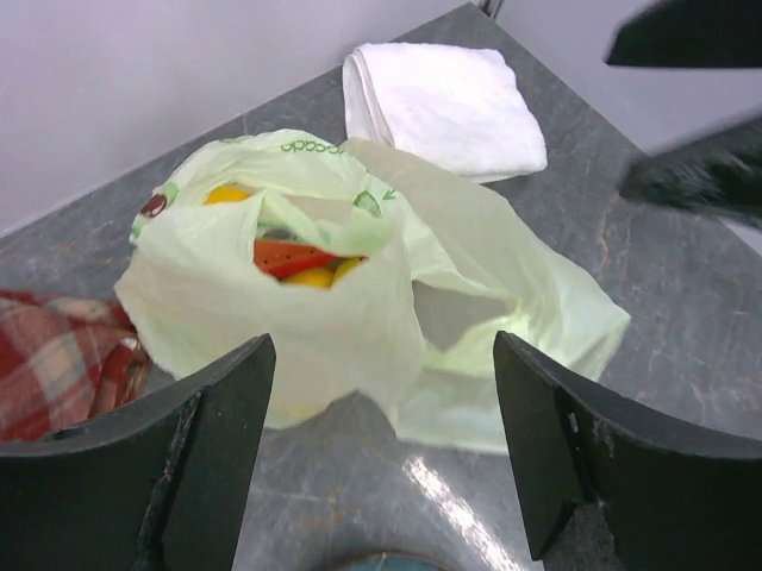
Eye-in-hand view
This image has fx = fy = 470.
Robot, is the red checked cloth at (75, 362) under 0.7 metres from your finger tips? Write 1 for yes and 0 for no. 1
